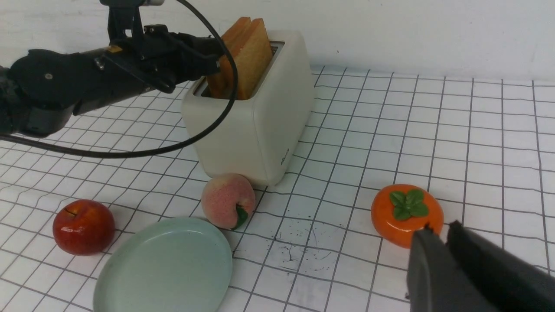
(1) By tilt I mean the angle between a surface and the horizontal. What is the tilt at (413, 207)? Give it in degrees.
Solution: 8
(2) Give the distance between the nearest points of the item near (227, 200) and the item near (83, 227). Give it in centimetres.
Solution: 14
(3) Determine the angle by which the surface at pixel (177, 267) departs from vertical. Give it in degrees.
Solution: 89
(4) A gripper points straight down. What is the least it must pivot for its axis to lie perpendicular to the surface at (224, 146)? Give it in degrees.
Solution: 86
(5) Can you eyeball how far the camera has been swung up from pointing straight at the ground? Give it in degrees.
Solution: 46
